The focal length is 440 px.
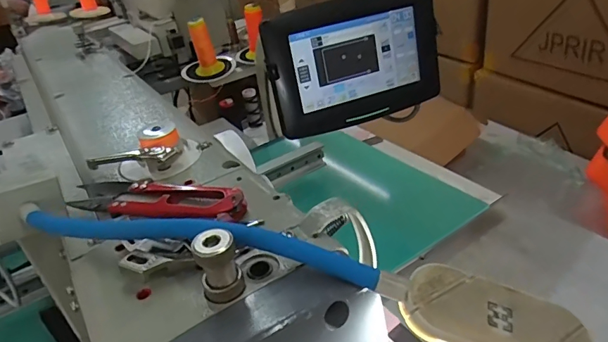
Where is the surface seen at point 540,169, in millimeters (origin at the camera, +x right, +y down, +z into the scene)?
(608, -5, 1125)

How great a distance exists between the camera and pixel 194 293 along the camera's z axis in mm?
185

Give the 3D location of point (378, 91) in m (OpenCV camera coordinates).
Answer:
(0.088, -0.095, 0.520)

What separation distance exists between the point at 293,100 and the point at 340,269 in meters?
0.331

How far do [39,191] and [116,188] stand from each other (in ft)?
0.130

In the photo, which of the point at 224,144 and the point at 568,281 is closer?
the point at 224,144

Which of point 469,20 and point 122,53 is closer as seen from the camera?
point 469,20

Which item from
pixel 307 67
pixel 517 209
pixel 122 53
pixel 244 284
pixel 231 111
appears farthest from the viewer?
pixel 122 53

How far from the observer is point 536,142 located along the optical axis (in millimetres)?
1201

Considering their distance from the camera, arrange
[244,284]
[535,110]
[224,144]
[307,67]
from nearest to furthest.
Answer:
[244,284] < [224,144] < [307,67] < [535,110]

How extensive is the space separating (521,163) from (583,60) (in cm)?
28.8

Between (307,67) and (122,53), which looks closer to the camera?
(307,67)

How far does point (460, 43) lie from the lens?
1.432 m

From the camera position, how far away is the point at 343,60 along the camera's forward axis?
0.493 m

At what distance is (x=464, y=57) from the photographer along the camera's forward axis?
1.438 meters

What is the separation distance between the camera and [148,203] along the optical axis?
0.238m

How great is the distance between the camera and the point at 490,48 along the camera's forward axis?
134.9 centimetres

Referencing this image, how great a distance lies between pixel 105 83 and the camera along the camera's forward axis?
444 millimetres

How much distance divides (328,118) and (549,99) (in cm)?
93.3

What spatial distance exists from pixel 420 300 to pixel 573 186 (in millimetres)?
1073

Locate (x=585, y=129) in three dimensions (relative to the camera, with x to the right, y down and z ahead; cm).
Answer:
(72.0, -10.5, 111.7)

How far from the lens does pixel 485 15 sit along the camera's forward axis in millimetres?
1337

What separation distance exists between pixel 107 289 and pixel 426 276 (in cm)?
13.9
